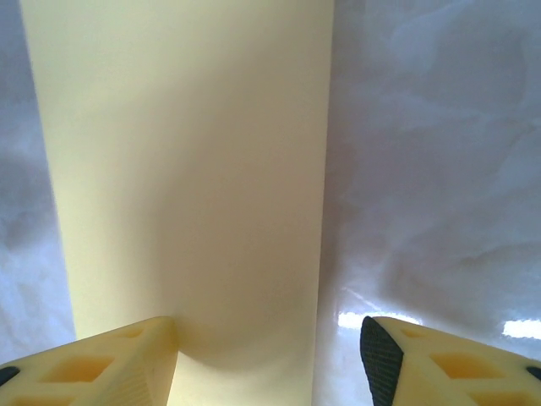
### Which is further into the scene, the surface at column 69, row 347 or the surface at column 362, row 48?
The surface at column 362, row 48.

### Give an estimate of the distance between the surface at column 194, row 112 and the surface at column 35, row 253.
143 millimetres.

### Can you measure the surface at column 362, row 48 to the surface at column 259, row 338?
95 millimetres.

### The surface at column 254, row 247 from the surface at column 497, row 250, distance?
69 millimetres.

